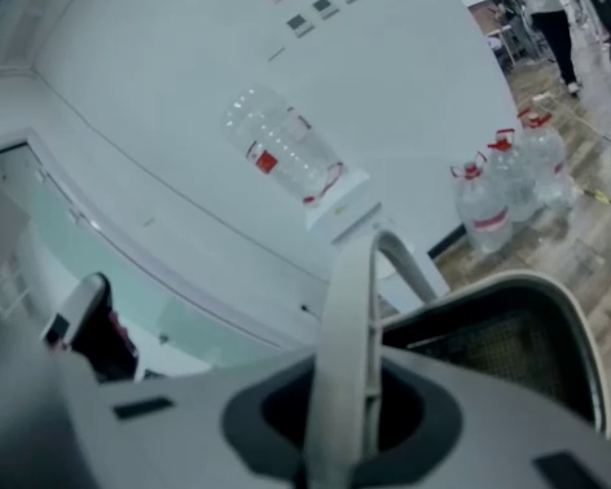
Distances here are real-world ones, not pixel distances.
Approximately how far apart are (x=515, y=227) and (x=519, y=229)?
27 millimetres

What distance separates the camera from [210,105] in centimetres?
73.6

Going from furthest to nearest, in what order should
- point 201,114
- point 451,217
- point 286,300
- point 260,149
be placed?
point 286,300 → point 451,217 → point 201,114 → point 260,149

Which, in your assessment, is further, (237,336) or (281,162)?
(237,336)

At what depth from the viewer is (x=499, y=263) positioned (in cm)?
70.5

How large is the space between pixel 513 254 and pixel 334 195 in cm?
97.6

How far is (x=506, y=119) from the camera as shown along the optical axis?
0.60 metres

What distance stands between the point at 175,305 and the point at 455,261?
5.193 ft

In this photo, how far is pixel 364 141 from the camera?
30.69 inches

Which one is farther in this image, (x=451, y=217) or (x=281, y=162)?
(x=451, y=217)

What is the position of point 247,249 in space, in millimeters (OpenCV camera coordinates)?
(-313, 23, 1067)

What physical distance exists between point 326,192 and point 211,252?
0.74m

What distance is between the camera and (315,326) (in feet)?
4.28

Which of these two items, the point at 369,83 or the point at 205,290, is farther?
the point at 205,290

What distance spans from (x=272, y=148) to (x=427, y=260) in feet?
2.62

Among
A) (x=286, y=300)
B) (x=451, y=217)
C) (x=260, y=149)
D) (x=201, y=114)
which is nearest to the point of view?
(x=260, y=149)

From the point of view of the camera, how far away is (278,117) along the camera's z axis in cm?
59.6

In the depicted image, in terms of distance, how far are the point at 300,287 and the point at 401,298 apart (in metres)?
0.60

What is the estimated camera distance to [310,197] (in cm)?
73.5

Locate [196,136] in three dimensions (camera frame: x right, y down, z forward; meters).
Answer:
(-0.508, -0.482, 0.798)

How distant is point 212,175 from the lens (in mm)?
880

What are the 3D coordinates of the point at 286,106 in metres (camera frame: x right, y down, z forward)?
(-0.080, -0.469, 0.602)

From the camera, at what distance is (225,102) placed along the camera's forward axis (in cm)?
73.3
